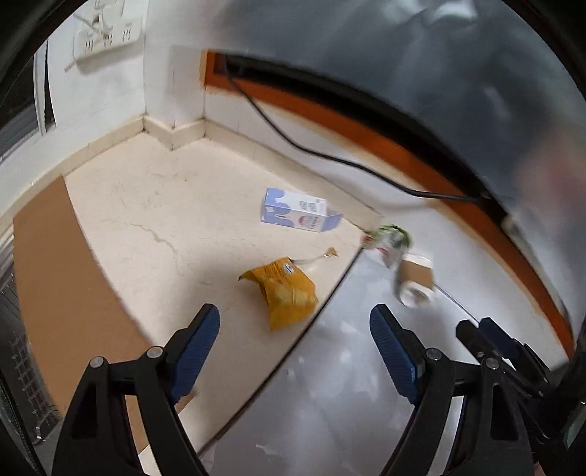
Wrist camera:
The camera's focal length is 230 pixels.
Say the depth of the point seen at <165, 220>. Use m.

0.273 m

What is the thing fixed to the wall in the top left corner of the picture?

It looks like a white electrical socket with a cable running to it.

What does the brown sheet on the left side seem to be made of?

It seems to be made of cardboard.

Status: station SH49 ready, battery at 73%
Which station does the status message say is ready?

SH49

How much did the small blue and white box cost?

Can't tell from the photo.

